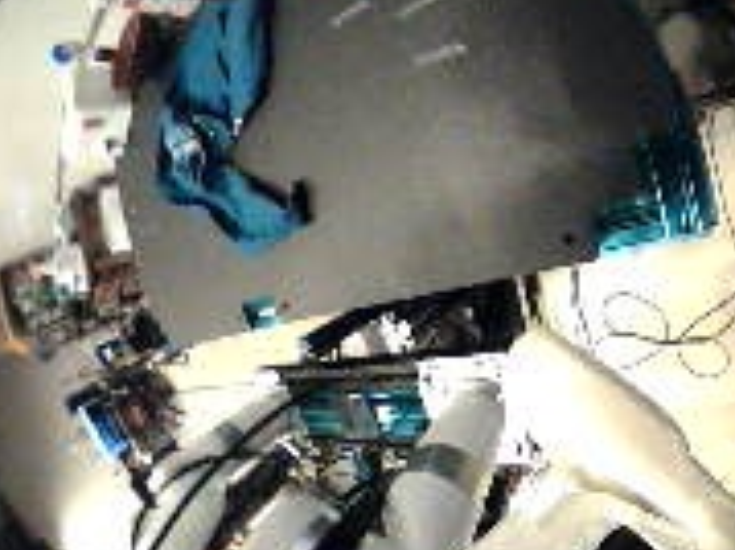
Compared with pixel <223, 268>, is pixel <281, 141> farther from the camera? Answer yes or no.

No.

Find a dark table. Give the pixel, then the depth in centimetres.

<461, 125>, 25.1 cm

